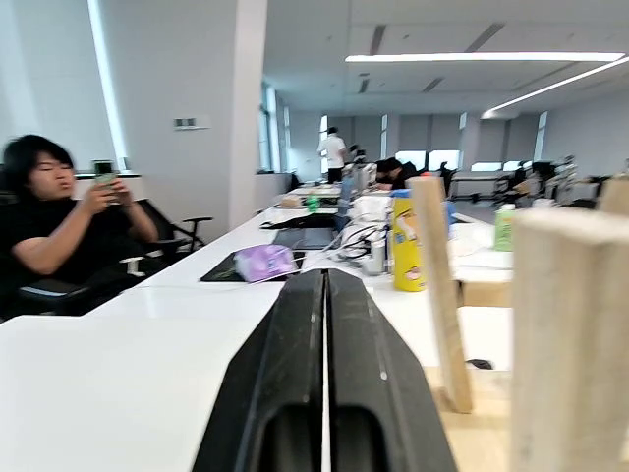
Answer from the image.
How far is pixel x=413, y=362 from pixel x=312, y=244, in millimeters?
930 mm
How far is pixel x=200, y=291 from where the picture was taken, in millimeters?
629 mm
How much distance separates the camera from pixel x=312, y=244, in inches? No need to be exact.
39 in
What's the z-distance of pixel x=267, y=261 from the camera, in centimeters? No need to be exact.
69 cm
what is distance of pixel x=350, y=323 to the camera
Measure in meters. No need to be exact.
0.07 m
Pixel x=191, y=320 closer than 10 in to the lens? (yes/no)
No
